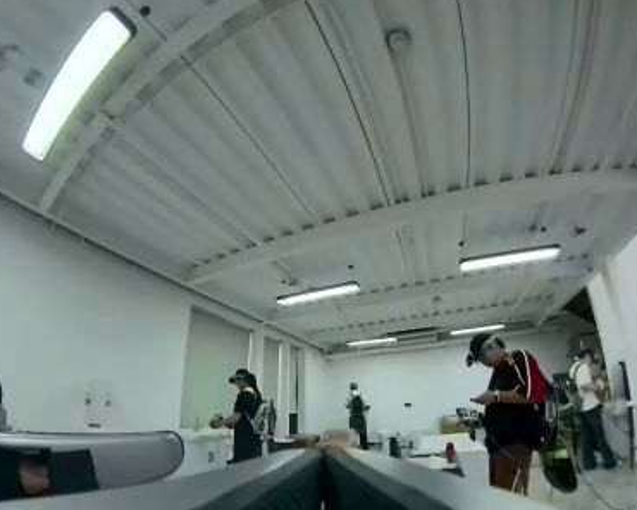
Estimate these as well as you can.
Looking at this photo, what's the depth of the point at <379, 87>?
[1] 15.4 m
[2] 3.4 m
[3] 1.6 m
[4] 7.3 m
Answer:
3
In this image, is the point at <181, 293> over 2 m away from the camera?
[1] No
[2] Yes
Answer:
2
i need the depth for the point at <124, 224>
[1] 2.6 m
[2] 4.8 m
Answer:
1
What's the depth of the point at <448, 333> in this frame?
[1] 2.7 m
[2] 8.9 m
[3] 4.9 m
[4] 1.5 m
Answer:
3
Find which of the point at <298, 317> and the point at <193, 397> lies farther from the camera.
[1] the point at <193, 397>
[2] the point at <298, 317>
Answer:
2
Q: distance between the point at <124, 224> and the point at <298, 317>?
[1] 14.1 m
[2] 3.4 m
[3] 6.9 m
Answer:
2
